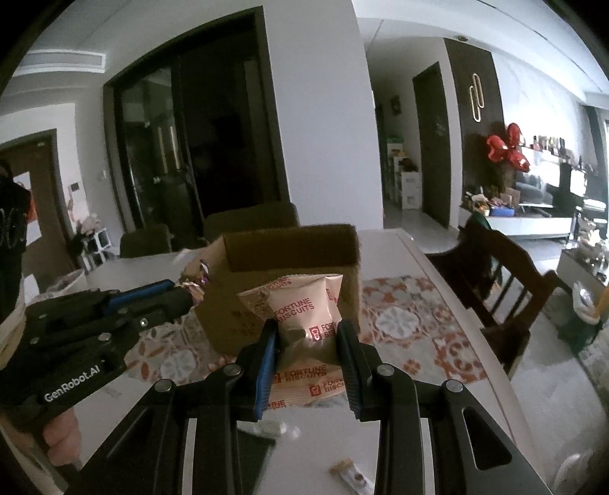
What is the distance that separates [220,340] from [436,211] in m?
3.215

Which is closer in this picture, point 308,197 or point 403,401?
point 403,401

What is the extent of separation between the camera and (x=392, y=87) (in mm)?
3094

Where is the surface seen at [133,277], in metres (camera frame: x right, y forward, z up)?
(-0.639, 0.683, -0.055)

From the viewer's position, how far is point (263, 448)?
19.3 centimetres

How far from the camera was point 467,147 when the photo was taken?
180.7cm

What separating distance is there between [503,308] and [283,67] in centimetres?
158.9

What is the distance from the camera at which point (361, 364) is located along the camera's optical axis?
3.18 inches

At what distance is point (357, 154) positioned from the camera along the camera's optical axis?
1.320 meters

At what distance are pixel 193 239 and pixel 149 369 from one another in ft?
5.512

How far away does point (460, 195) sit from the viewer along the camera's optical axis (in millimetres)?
2096

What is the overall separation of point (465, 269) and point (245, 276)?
2.068ft

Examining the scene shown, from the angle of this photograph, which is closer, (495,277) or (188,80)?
(495,277)

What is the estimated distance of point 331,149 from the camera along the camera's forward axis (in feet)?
4.315

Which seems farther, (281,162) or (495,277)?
(281,162)

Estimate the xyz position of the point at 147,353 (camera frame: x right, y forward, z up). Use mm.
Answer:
(-308, 347, -174)

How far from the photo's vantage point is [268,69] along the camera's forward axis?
1.079 m

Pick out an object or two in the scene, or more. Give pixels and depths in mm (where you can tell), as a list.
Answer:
- biscuit pack (305,324): 109 mm
- dark chair (506,289): 407 mm
- table (496,406)
